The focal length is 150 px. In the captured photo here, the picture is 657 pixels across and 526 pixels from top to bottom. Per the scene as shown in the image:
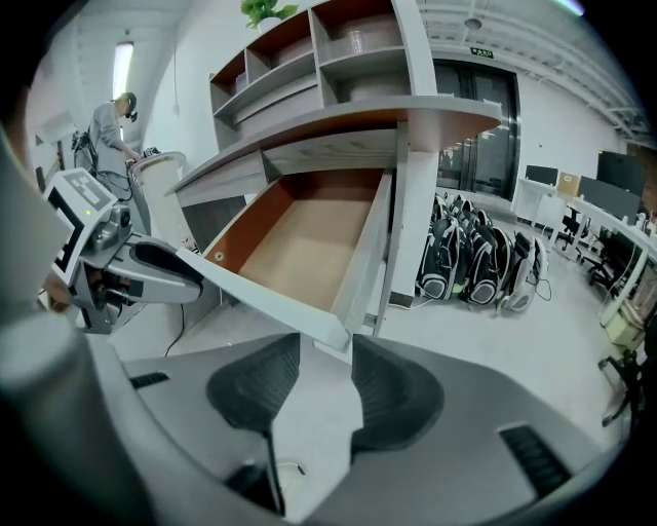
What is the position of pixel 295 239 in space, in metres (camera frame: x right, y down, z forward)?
(-0.045, -0.028, 0.218)

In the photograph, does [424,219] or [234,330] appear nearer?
[424,219]

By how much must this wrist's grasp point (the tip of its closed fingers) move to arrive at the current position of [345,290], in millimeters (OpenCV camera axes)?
(21, -31, 2)

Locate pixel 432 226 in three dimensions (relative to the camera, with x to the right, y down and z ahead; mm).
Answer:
(538, -168, 685)

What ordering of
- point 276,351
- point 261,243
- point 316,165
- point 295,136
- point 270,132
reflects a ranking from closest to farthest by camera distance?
point 276,351
point 270,132
point 295,136
point 316,165
point 261,243

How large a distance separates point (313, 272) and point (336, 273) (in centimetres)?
2.7

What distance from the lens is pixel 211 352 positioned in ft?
0.202

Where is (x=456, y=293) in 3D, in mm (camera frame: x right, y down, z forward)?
(683, 177, 666)

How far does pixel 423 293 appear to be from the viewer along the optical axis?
0.742 m

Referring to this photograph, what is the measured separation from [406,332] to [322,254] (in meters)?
0.681

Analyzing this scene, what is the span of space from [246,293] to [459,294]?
0.971m

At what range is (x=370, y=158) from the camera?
0.548 ft

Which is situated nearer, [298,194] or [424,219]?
[298,194]

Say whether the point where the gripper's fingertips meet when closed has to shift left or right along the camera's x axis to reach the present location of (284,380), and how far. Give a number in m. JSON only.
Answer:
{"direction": "left", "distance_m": 0.022}

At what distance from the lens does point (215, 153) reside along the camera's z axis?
636mm

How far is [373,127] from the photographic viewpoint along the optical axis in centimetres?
13.5

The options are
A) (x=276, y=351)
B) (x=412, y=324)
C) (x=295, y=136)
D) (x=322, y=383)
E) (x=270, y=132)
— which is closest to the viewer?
(x=276, y=351)

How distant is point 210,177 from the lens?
29.8cm

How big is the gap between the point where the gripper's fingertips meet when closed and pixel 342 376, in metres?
0.542

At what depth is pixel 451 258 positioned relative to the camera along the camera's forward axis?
2.009 ft

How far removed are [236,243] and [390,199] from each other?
208 mm

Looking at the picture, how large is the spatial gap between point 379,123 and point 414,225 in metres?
0.507

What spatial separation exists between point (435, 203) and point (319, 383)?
4.388 ft

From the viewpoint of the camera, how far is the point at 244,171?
243 millimetres

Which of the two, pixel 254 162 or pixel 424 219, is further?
pixel 424 219

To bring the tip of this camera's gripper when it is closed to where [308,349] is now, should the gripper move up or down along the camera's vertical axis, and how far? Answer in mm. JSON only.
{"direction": "down", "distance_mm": 318}

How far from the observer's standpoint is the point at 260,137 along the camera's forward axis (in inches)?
5.93
